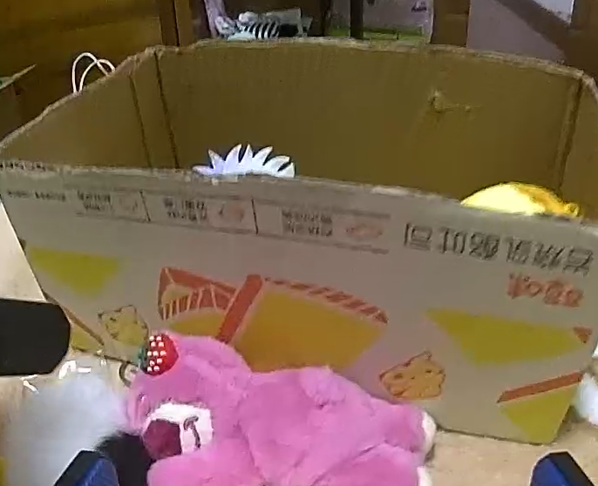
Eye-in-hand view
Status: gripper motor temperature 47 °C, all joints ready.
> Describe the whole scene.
A large open carton with upside-down printing and yellow and orange artwork stands on a light surface, with a spiky white item and something yellow showing above its near edge. A pink plush toy with a strawberry decoration lies in front, beside some white and black fluffy material. Dark gripper parts show at the edges of the view.
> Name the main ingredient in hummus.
Chickpeas
> When you look at this photo, can you tell me which of the two, point 78,249 or point 376,266, is positioned farther away from the camera that took it? Reply in plain English.
It's point 78,249.
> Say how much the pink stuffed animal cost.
I can't tell what it cost from the photo.
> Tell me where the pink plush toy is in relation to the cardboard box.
The pink plush toy is lying next to the cardboard box, in front of its printed side.
> Give the depth of the point at 328,262 relative to the camera. No need to be exact. Reply in plain English.
Its depth is about 168 mm.
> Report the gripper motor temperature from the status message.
47 °C
> Quick one: depth of point 137,34? No need to be exact. Reply in plain English.
Looks like 1336 mm.
> If I'm looking through this camera, how far away is the bear at 293,436? No need to be exact. Reply in plain English.
Around 157 mm.
